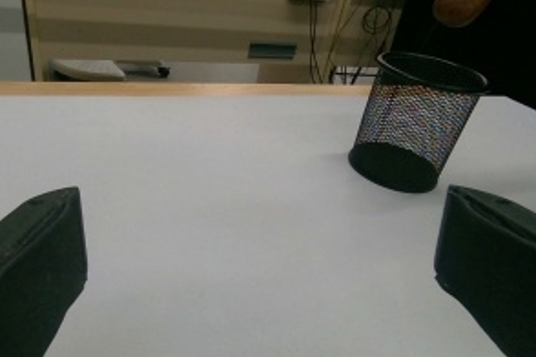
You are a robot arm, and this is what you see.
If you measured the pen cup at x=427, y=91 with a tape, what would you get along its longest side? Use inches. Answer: about 5.0in
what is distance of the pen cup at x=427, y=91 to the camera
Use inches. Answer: about 11.8in
